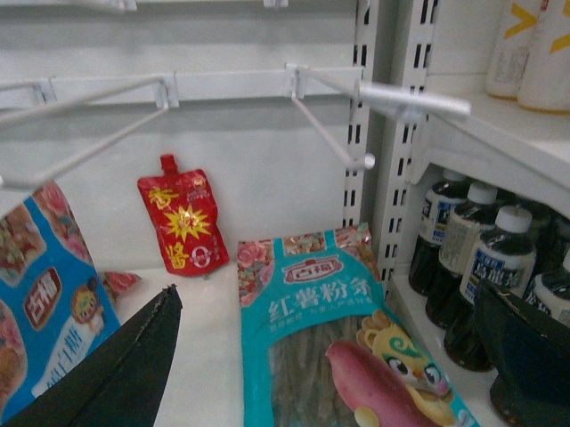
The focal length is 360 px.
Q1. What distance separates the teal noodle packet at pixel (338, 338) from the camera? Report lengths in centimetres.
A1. ~36.1 cm

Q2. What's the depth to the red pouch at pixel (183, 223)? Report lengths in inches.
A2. ~19.5 in

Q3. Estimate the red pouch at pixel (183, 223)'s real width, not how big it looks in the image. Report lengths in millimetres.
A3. ~90 mm

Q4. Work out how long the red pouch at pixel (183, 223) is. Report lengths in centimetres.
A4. ~17.5 cm

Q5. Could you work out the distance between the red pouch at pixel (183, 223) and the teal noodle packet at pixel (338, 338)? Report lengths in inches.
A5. ~10.4 in

